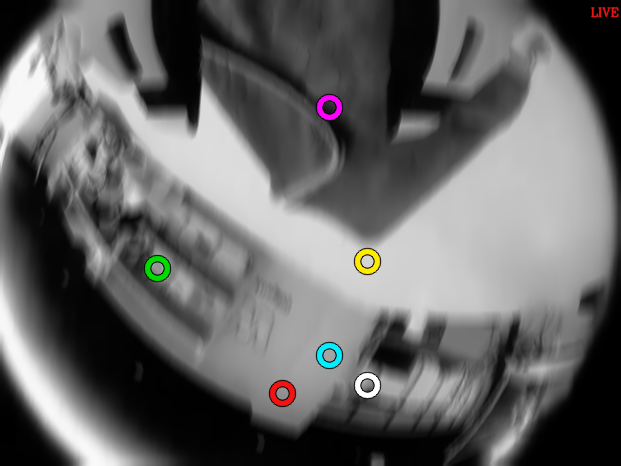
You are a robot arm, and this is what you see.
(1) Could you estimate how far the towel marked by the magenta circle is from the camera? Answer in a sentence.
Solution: It's about 0.17 m away.
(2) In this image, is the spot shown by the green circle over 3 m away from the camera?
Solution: No.
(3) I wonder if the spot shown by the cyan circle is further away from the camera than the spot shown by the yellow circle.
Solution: Yes.
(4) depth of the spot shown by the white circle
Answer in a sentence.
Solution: Its depth is about 2.57 m.
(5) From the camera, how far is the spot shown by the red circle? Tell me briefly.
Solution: Somewhere near 2.01 m.
